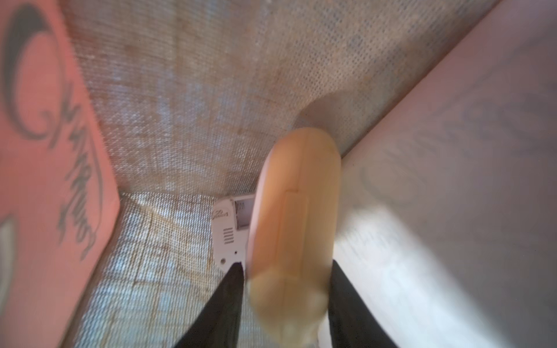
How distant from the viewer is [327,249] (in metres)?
0.079

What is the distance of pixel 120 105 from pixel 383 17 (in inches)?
4.49

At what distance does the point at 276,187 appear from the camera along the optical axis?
81 millimetres

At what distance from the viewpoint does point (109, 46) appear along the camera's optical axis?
0.070 m

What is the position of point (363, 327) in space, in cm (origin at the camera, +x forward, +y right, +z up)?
(6.0, 2.7, -4.5)

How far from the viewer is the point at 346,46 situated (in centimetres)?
8.1

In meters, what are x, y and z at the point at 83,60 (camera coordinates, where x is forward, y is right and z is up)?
(0.071, -0.071, 0.037)

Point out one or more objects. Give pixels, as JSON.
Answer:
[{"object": "tan alarm clock", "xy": [295, 196]}]

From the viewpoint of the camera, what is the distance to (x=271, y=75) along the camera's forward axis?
0.288 feet

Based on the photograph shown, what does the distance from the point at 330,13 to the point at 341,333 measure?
0.373ft

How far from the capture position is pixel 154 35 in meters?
0.069

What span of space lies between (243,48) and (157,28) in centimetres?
3.0

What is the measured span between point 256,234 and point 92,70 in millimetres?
86

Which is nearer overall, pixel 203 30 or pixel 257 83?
pixel 203 30

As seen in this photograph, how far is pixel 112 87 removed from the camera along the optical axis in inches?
3.16

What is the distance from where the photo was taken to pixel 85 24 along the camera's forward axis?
6.4 cm
